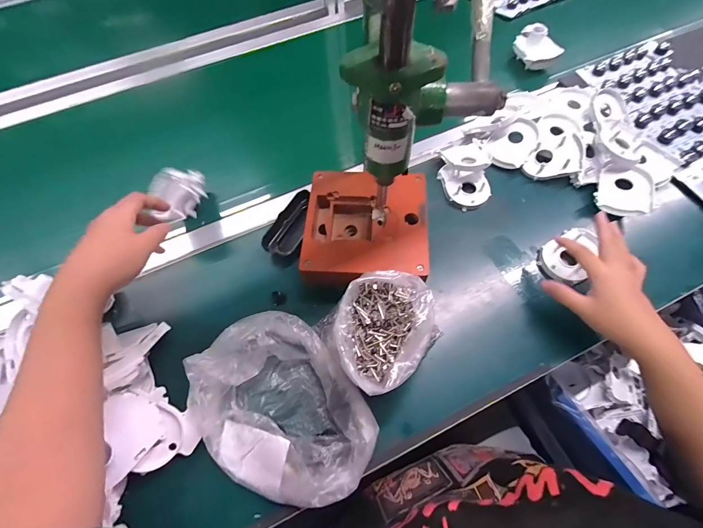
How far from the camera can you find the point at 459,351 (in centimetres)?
39.8

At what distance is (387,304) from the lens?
34.1 cm

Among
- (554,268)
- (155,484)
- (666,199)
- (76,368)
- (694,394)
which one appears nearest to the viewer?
(76,368)

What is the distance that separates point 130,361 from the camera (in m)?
0.337

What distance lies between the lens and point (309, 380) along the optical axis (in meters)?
0.391

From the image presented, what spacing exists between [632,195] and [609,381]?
0.322 metres

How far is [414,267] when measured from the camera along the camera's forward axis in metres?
0.377

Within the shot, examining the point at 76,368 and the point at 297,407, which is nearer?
the point at 76,368

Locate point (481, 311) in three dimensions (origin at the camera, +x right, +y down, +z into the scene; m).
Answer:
(0.167, 0.061, 0.418)

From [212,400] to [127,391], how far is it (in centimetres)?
9.1

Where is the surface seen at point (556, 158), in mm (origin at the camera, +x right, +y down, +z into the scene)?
(308, -159, 489)

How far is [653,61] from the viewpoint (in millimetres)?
587

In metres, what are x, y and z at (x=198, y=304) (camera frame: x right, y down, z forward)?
(-0.241, 0.064, 0.513)

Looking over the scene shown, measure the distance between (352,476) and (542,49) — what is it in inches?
29.49

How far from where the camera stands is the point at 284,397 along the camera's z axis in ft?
1.252

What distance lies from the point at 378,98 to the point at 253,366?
299 millimetres

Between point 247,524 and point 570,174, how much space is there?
60.5 centimetres

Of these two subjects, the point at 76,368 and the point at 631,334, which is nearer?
the point at 76,368

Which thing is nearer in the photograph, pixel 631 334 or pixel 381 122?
pixel 381 122

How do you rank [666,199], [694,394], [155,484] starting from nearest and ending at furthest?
1. [694,394]
2. [155,484]
3. [666,199]

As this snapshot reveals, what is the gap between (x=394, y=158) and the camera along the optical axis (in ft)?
0.943

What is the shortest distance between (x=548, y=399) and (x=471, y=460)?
0.933ft

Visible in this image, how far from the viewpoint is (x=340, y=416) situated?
349mm
